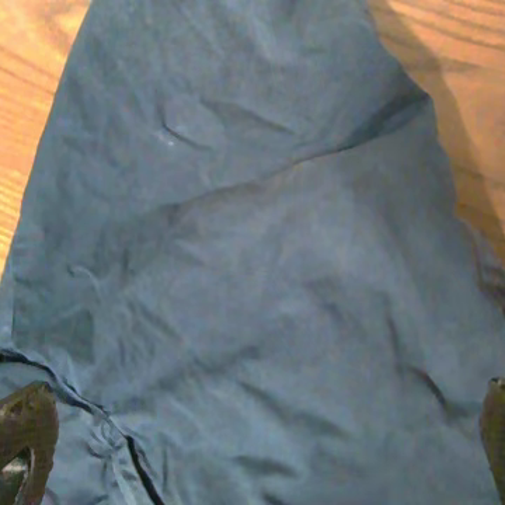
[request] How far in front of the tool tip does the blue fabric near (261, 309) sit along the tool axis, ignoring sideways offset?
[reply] 16.0 centimeters ahead.
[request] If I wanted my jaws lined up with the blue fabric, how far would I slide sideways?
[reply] Roughly 0.3 centimeters left.
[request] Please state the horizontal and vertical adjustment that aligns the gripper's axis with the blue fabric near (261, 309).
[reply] Move the gripper 0.3 centimeters left and 7.3 centimeters down.
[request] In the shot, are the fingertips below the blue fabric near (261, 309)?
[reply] Yes.
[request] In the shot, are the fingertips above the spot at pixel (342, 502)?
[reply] Yes.
